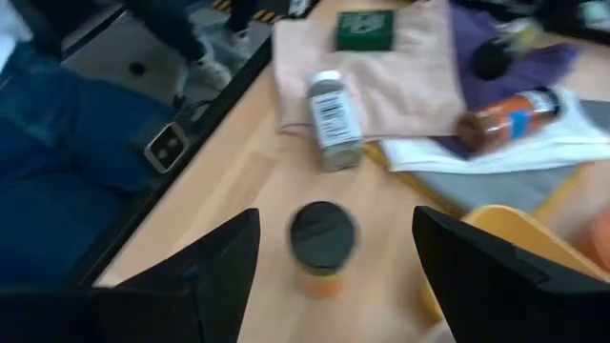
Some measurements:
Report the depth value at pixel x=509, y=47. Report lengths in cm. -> roughly 35.9 centimeters
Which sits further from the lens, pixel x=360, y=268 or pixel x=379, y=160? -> pixel x=379, y=160
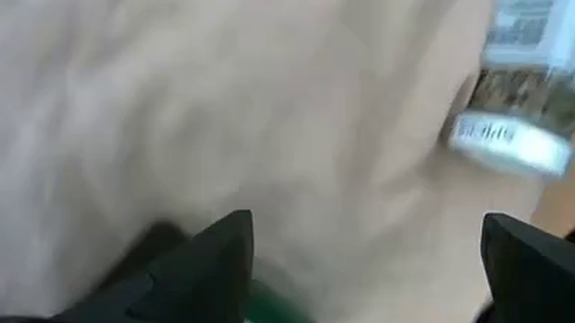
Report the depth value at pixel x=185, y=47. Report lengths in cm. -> roughly 13.6 centimeters
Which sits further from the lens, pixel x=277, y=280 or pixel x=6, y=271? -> pixel x=277, y=280
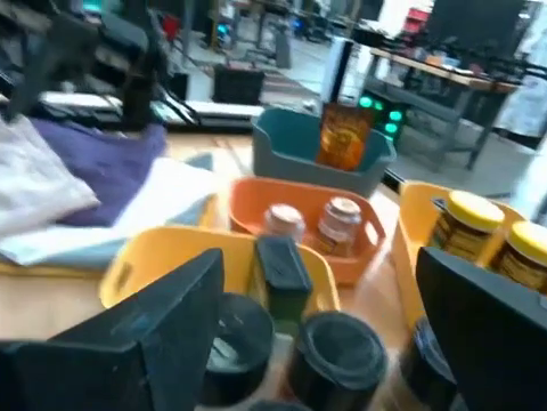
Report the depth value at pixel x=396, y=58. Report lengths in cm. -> roughly 369.0 centimeters
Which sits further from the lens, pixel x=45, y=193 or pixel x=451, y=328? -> pixel x=45, y=193
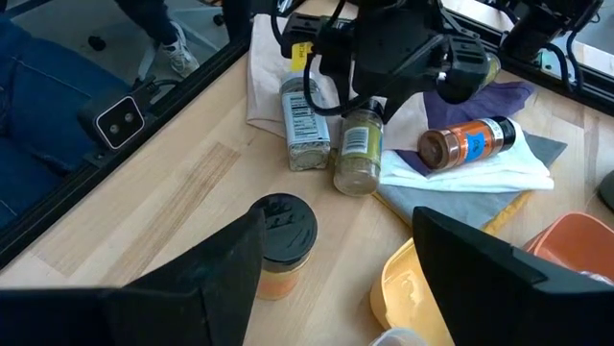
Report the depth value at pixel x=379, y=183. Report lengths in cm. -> roughly 31.8 centimeters
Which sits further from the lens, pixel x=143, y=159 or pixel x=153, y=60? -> pixel x=153, y=60
